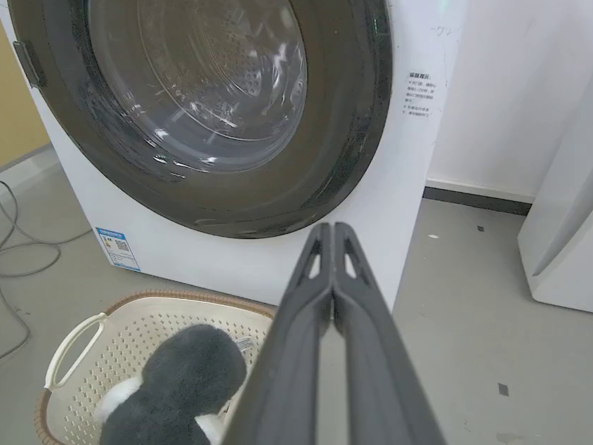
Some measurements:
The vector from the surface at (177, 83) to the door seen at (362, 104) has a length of 29.9 cm.
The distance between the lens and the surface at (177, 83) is 50.9 cm.
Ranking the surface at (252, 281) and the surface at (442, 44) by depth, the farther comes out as the surface at (252, 281).
